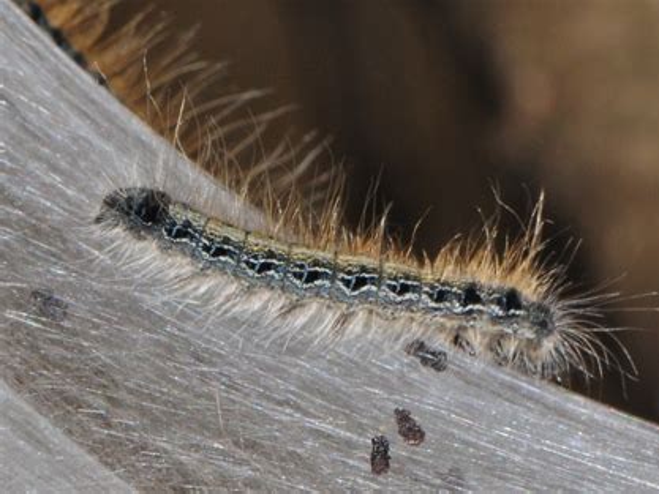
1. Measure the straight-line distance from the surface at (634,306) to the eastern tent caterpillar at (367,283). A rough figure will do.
Roughly 0.03m in a straight line.
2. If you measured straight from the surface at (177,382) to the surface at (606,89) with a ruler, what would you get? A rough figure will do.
About 0.05m, straight-line.
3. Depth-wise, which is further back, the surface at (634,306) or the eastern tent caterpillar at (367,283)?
The surface at (634,306) is further.
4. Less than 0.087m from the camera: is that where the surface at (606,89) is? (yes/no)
No.
